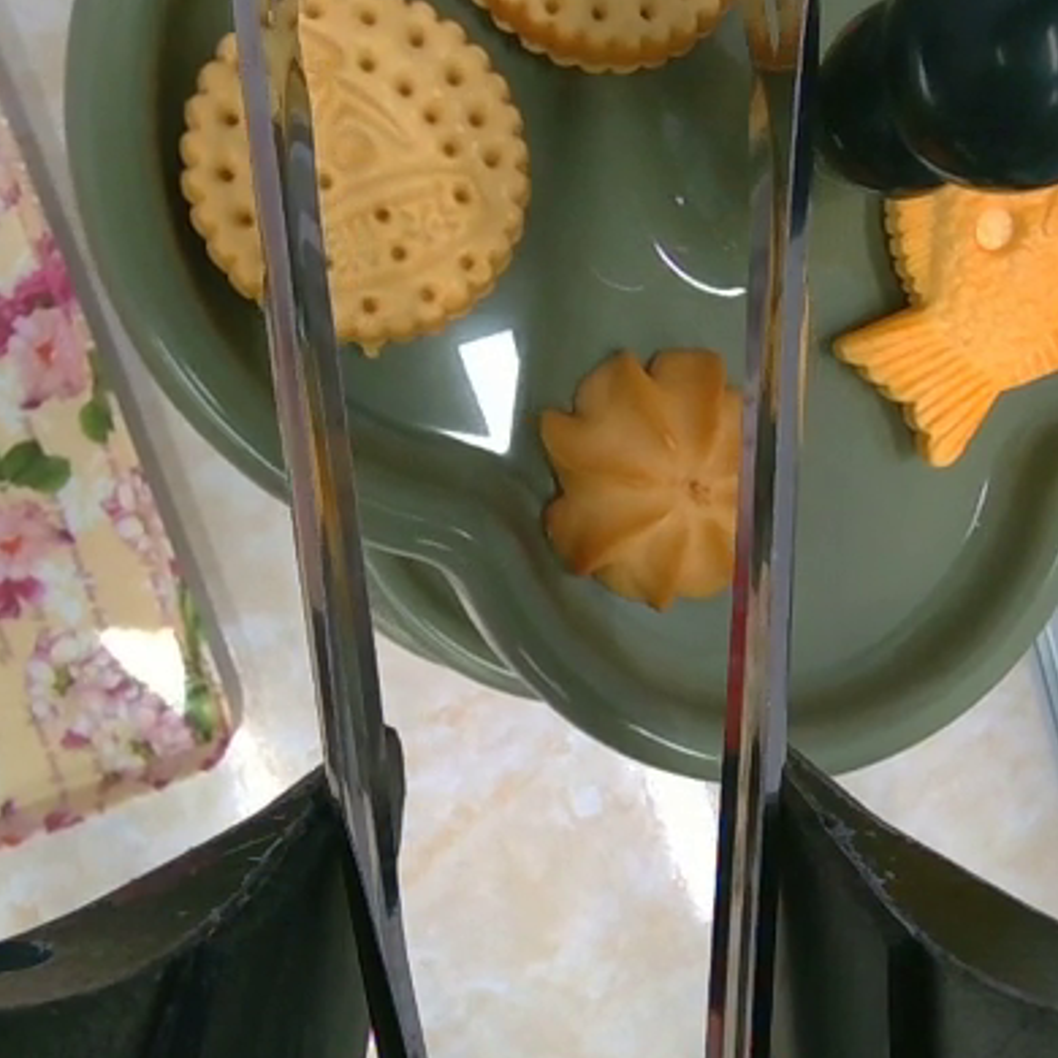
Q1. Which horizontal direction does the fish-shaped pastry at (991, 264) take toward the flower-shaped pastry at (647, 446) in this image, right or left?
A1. left

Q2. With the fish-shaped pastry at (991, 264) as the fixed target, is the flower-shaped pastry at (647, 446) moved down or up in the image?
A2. up

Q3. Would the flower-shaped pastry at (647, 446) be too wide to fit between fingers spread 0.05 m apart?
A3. Nope

